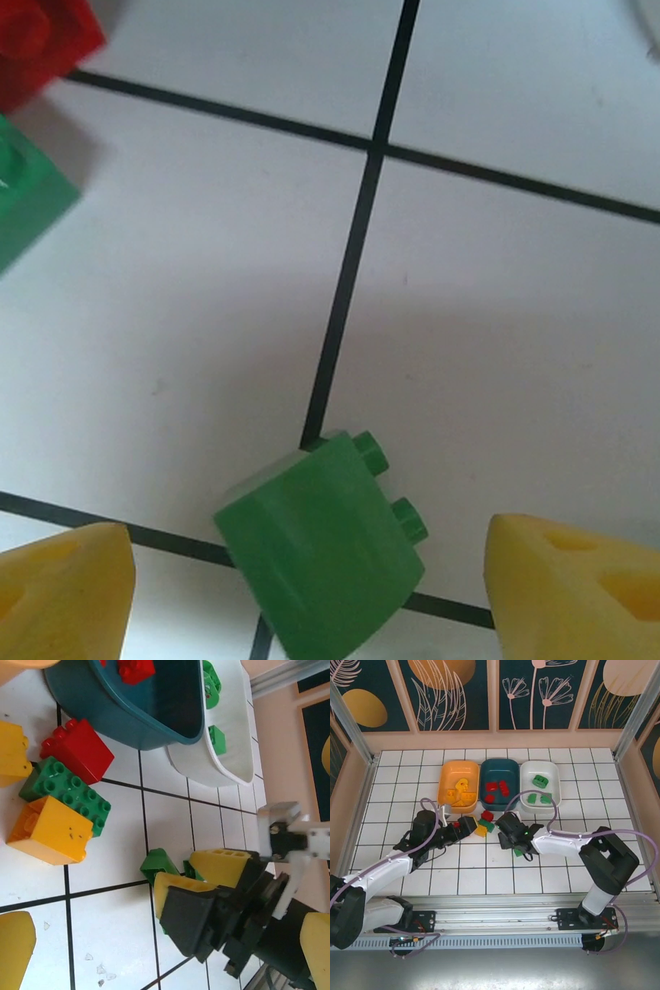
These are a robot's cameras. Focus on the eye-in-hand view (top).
Measured from the camera, the point at x=658, y=492 sits behind the small green brick @ x=323, y=565 by 3.6 cm.
The distance from the camera to the point at x=570, y=336 is 13.6 cm.
The distance between the lens and the point at x=514, y=87 is 14.4 cm.
Going straight from the point at x=570, y=336 to the small green brick @ x=323, y=565 covers 7.9 cm.
Measured from the camera, the point at x=16, y=211 is 11.3 cm away.
From where the picture was taken, the point at x=221, y=233 is about 13.2 cm away.
